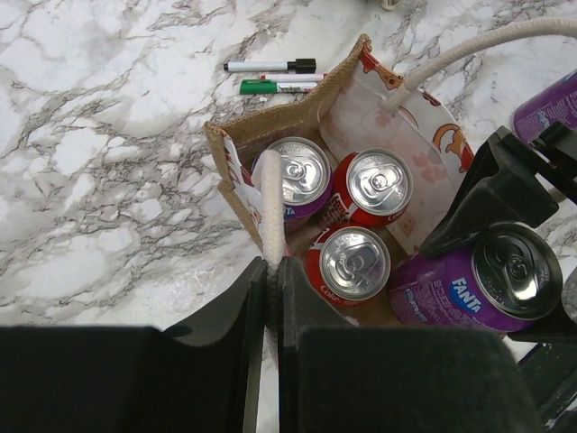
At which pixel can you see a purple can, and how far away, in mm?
(294, 175), 265 mm

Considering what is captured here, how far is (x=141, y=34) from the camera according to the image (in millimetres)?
393

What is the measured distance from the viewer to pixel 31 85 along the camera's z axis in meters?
0.368

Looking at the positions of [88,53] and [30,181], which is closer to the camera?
[30,181]

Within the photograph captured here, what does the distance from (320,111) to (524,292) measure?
204 millimetres

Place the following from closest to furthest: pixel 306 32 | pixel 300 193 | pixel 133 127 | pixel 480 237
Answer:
pixel 480 237, pixel 300 193, pixel 133 127, pixel 306 32

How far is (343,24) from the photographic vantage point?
0.427 metres

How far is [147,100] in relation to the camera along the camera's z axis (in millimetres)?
380

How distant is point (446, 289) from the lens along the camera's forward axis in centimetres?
20.6

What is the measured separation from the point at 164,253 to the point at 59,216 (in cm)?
11.0

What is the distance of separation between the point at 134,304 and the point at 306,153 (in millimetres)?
223

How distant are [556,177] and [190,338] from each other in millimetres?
172

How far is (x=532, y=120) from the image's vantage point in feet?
1.319

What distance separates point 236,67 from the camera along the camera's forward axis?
39.2cm

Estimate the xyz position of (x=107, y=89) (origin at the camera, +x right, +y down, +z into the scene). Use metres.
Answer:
(-0.198, -0.142, 0.377)

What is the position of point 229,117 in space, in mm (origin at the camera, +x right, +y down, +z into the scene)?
(-69, -114, 388)

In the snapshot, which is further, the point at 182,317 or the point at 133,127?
the point at 133,127

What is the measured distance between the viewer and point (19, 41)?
14.76 inches
